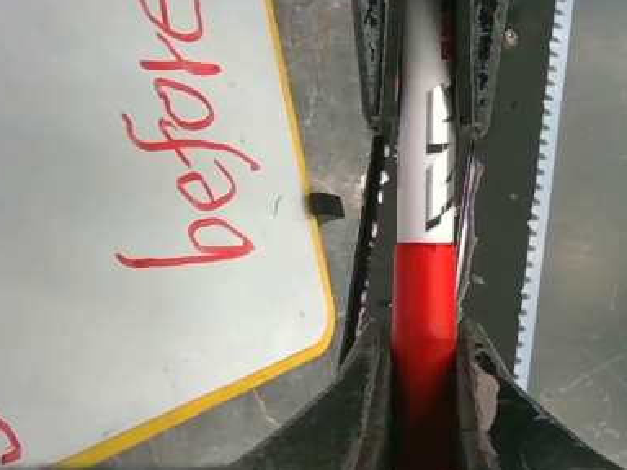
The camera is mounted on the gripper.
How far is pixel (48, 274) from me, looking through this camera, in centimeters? Close to 24.6 cm.
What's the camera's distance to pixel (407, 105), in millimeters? 118 mm.
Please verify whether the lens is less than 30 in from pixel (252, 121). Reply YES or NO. YES
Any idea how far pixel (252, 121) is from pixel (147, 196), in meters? Roughly 0.088 m in a straight line.
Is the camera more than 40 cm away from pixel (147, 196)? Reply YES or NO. NO
